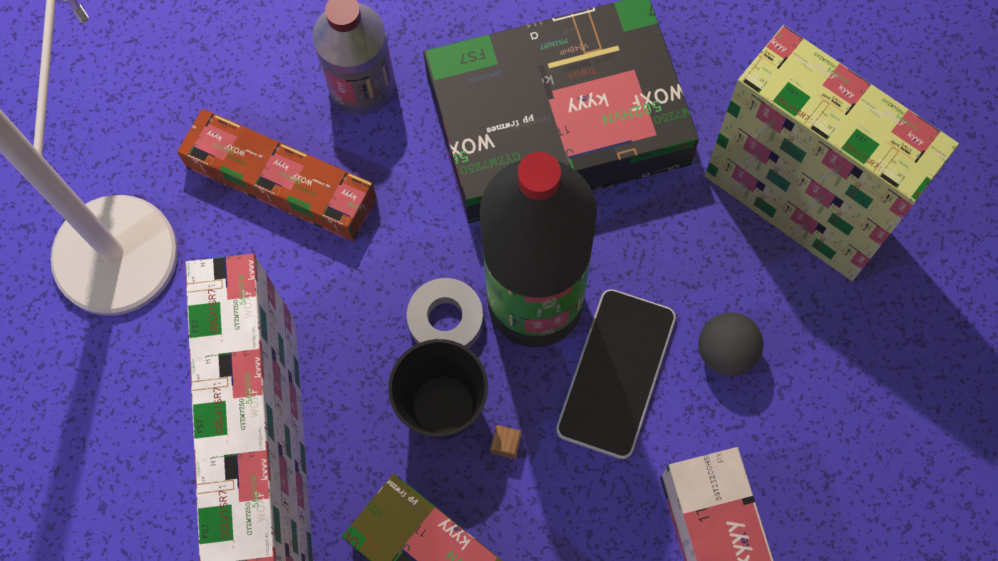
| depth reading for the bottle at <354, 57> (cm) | 116.1 |
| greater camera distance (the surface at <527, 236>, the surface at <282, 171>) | surface at <282, 171> |
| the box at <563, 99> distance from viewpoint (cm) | 119.6 |
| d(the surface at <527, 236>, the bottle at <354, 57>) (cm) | 30.9 |
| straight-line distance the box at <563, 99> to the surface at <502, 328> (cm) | 21.8 |
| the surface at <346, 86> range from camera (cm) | 120.5 |
